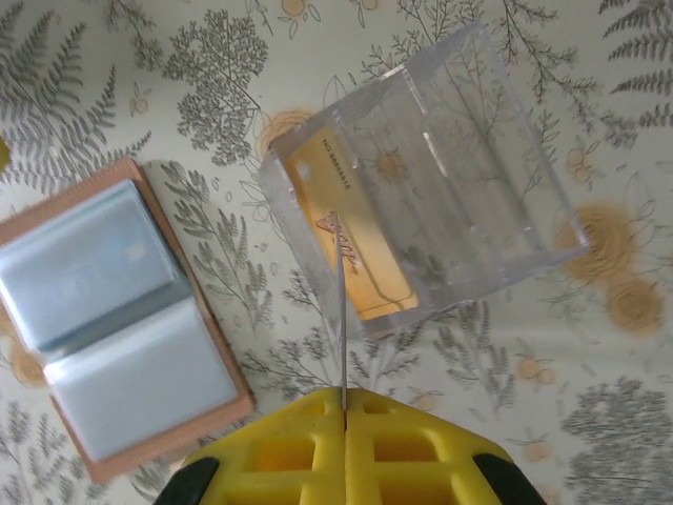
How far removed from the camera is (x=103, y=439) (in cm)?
22.9

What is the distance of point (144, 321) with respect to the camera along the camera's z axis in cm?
22.5

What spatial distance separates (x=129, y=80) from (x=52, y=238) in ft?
0.32

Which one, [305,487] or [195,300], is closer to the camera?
[305,487]

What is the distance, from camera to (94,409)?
228 mm

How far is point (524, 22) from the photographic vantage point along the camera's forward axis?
221 mm

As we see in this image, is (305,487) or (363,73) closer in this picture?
(305,487)

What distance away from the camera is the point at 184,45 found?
0.752ft

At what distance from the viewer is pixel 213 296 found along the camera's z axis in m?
0.23

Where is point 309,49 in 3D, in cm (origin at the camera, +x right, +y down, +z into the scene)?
(-1.7, -11.2, 22.7)

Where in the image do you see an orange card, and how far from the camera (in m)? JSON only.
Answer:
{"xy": [352, 253], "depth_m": 0.200}

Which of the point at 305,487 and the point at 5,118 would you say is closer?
the point at 305,487

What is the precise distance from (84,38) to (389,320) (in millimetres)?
232

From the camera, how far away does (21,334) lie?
8.92 inches

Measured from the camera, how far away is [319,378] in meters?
0.23

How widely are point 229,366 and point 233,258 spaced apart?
0.198 feet

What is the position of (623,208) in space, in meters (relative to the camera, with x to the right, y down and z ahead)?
(0.156, -0.024, 0.223)

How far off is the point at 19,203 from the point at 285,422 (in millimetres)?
247
